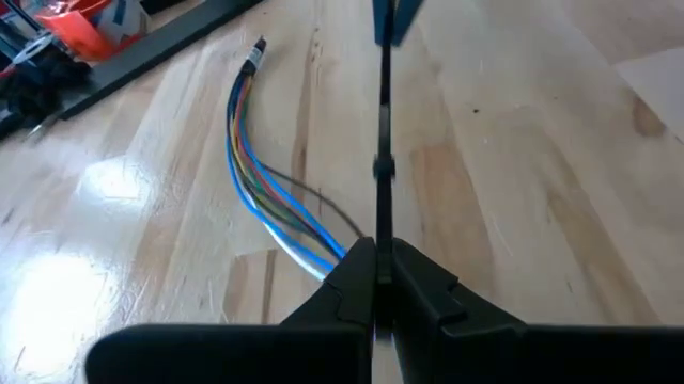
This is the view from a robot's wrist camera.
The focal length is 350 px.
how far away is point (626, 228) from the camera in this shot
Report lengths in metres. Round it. 0.14
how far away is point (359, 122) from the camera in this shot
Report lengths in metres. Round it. 0.22
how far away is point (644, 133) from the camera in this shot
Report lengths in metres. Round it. 0.16
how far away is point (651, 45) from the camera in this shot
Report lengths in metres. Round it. 0.18
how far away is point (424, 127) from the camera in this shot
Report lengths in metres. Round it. 0.20
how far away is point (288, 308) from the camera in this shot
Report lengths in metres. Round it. 0.17
